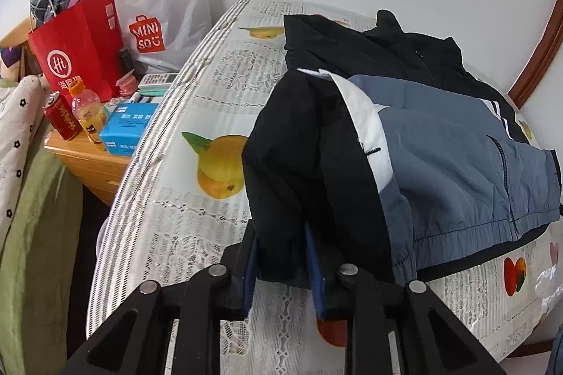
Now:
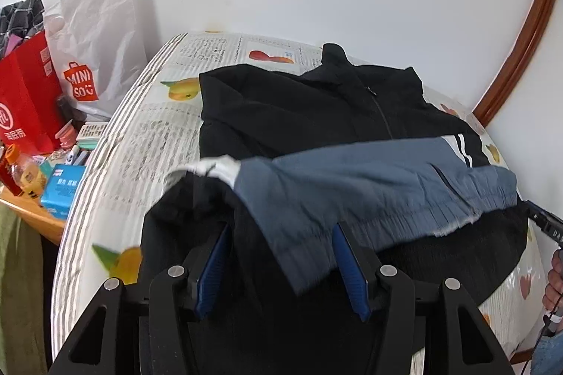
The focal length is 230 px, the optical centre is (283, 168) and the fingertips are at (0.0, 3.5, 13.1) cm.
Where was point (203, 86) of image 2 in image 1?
[287, 24]
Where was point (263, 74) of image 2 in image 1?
[333, 25]
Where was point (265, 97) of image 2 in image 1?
[336, 42]
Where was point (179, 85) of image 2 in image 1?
[258, 30]
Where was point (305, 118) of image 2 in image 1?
[371, 58]
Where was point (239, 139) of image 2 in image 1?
[320, 62]
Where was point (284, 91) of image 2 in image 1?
[350, 41]
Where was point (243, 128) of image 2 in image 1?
[322, 55]
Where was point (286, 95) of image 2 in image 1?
[353, 41]
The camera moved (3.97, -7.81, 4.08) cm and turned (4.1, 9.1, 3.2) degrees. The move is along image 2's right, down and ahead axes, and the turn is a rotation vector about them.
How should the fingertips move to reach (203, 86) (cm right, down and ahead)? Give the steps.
In image 1: (287, 24)
Lens distortion: too large to triangulate
Depth by eye ≈ 23.1 cm
Right of the camera ≈ -8.8 cm
Down from the camera ≈ -9.0 cm
From the fingertips = (right, down, depth) - fingertips = (-8.8, -9.0, 23.1) - (0.0, 3.5, 13.1) = (-8.8, -12.5, 10.0) cm
Would the fingertips close on that exact spot? no
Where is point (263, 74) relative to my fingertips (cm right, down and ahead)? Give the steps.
In image 1: (333, 25)
Lens distortion: too large to triangulate
Depth by eye ≈ 27.6 cm
Right of the camera ≈ -2.5 cm
Down from the camera ≈ -11.9 cm
From the fingertips = (right, down, depth) - fingertips = (-2.5, -11.9, 27.6) - (0.0, 3.5, 13.1) = (-2.5, -15.4, 14.5) cm
Would the fingertips close on that exact spot? no
